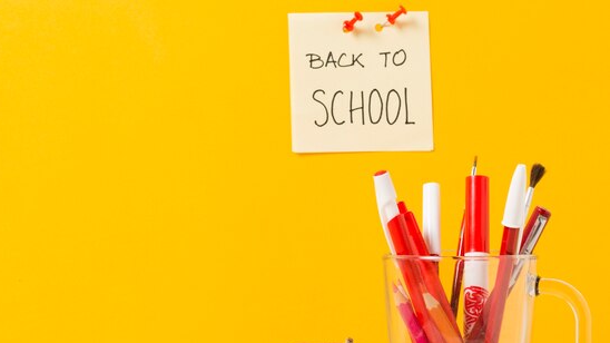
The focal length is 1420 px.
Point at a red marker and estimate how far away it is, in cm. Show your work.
Position in the image: (475, 250)
Edge pixels: (466, 336), (478, 176)
Size in the image = sqrt((478 - 466)^2 + (336 - 176)^2) = 160 px
Actual size: about 8.3 cm
Distance from the camera = focal length * actual size / size in the image = 1420 * 8.3 / 160 = 73.7 cm
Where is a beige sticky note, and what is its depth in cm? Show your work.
Position in the image: (360, 84)
Edge pixels: (289, 56), (431, 110)
Size in the image = sqrt((431 - 289)^2 + (110 - 56)^2) = 152 px
Actual size: about 9.1 cm
Distance from the camera = focal length * actual size / size in the image = 1420 * 9.1 / 152 = 85.0 cm
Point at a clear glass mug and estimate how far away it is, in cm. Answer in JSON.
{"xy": [471, 337], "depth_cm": 71.6}
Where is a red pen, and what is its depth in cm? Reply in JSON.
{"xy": [500, 290], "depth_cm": 71.3}
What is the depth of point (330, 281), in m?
0.850
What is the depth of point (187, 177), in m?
0.851
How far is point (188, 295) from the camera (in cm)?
85.0
